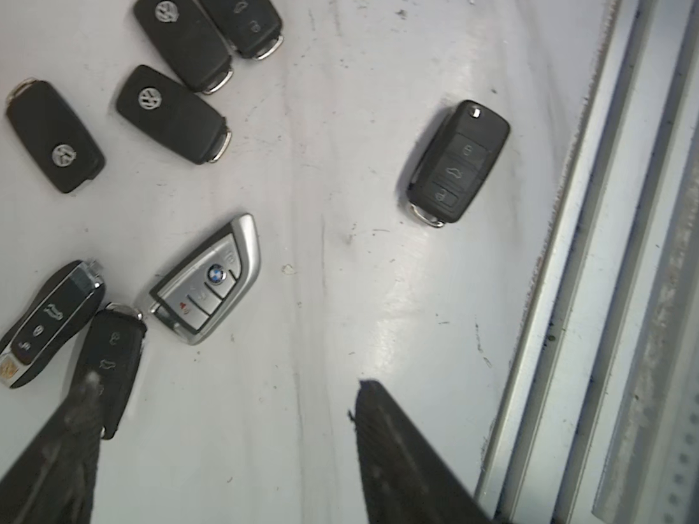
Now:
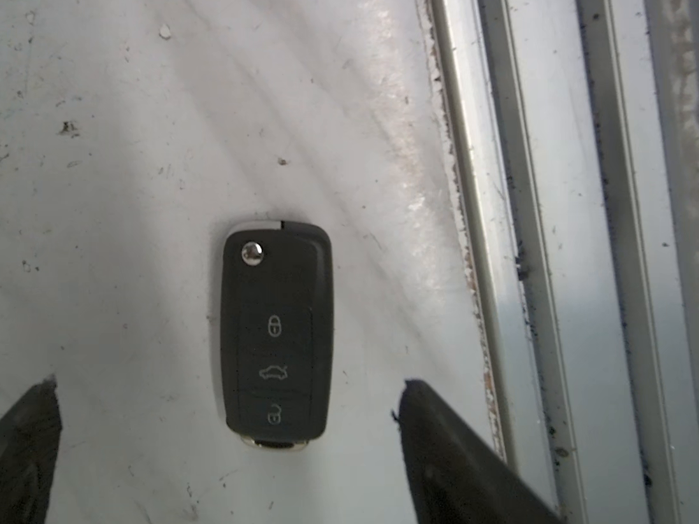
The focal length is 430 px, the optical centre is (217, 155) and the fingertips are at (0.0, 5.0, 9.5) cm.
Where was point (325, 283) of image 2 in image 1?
[499, 147]
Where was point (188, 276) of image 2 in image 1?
[417, 116]
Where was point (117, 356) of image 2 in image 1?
[359, 133]
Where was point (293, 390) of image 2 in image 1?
[458, 186]
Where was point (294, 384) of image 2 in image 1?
[461, 183]
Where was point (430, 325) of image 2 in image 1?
[523, 214]
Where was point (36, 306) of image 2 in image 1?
[334, 84]
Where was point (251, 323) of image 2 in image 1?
[456, 143]
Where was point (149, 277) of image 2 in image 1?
[399, 105]
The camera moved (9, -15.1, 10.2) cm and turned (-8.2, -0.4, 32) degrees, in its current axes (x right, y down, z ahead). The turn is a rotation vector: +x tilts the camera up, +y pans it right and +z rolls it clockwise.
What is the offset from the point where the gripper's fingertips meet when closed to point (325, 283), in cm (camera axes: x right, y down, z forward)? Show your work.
Same point in image 1: (499, 147)
Lens distortion: small
With the camera's turn undone = (499, 147) rotated by (8.2, 0.4, -32) degrees = (448, -69)
Parallax in y = -69 - 283 = -352 px
Pixels from centre = -69 - 155 = -224 px
Depth = (focal length * move down - pixels from centre * move ahead) / parallax = (430 * (-15.1) - (-224) * 10.2) / (-352) = (-6493 - (-2284.8)) / (-352) = -4208.2 / (-352) = 12.0 cm
Right of the camera ~ 3.0 cm
Down from the camera ~ 3.3 cm
From the fingertips = (right, down, depth) - fingertips = (3.0, 3.3, 12.0) - (0.0, 5.0, 9.5) = (3.0, -1.7, 2.5) cm
Is that point where the fingertips would close? no
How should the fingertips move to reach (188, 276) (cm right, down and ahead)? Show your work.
Same point in image 1: (417, 116)
Lens distortion: small
With the camera's turn undone = (417, 116) rotated by (8.2, 0.4, -32) degrees = (358, -51)
Parallax in y = -51 - 276 = -327 px
Pixels from centre = -51 - 155 = -206 px
Depth = (focal length * move down - pixels from centre * move ahead) / parallax = (430 * (-15.1) - (-206) * 10.2) / (-327) = (-6493 - (-2101.2)) / (-327) = -4391.8 / (-327) = 13.4 cm
Right of the camera ~ -0.9 cm
Down from the camera ~ 3.6 cm
From the fingertips = (right, down, depth) - fingertips = (-0.9, 3.6, 13.4) - (0.0, 5.0, 9.5) = (-0.9, -1.4, 3.9) cm
Is that point where the fingertips would close? no
